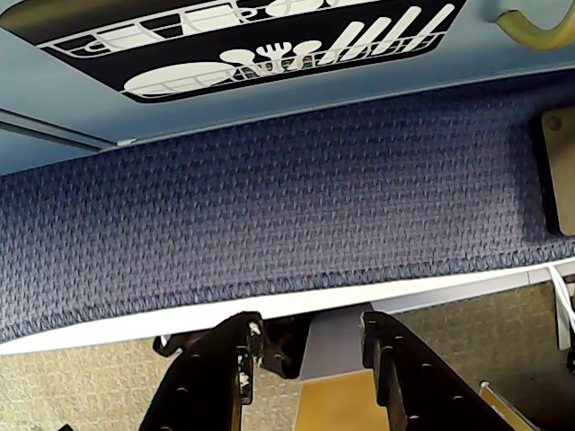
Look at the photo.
From where the picture was taken, the spot at <139, 248> is about 10.3 inches away.
The distance between the camera and the spot at <179, 184> comes out to 10.2 inches.
From the viewpoint of this photo, the spot at <488, 247> is 10.4 inches away.
